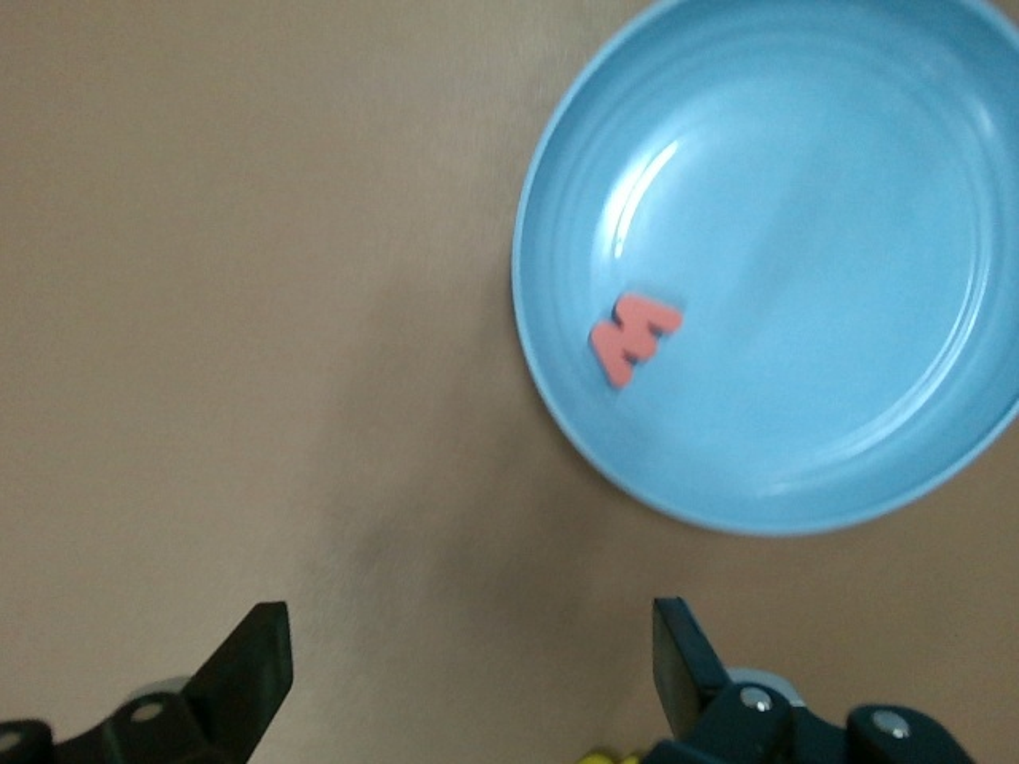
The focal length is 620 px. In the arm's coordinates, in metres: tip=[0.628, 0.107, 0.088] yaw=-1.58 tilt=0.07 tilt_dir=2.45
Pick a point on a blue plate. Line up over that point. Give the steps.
Blue plate: at (790, 171)
Going straight down, the gripper lands at: (494, 489)
Offset right in the picture ≈ 0.112 m
Offset up in the picture ≈ 0.125 m
Picture right, in the arm's axes = (cos(yaw), sin(yaw)) = (cos(-1.58), sin(-1.58)) = (-0.009, -1.000)
Picture up, in the arm's axes = (-sin(yaw), cos(yaw)) = (1.000, -0.009)
Move = offset right × picture right + offset up × picture up = 0.112 × (-0.009, -1.000) + 0.125 × (1.000, -0.009) = (0.124, -0.113) m
Goal = tip + move = (0.628, 0.107) + (0.124, -0.113) = (0.752, -0.006) m
Distance to move = √(0.124² + (-0.113)²) = 0.168 m
Lined up before moving (within 0.02 m)? 0.168 ≥ 0.02, so no
